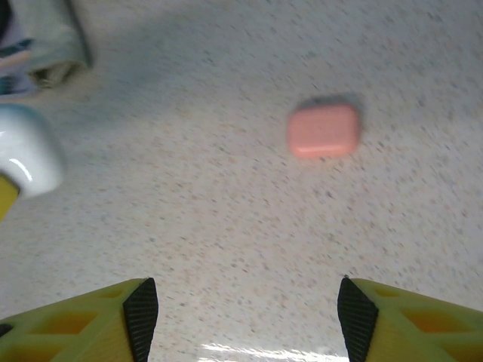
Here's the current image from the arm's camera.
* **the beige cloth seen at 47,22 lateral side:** left
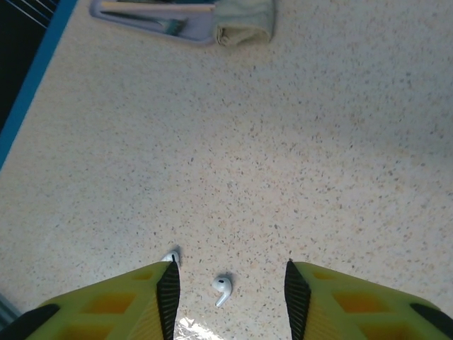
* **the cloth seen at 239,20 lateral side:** right
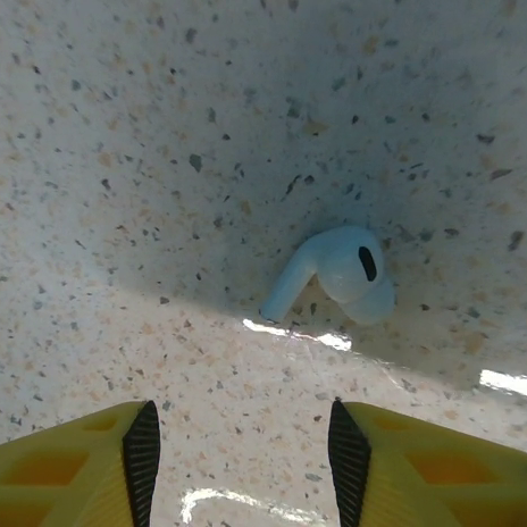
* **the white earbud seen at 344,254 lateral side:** right
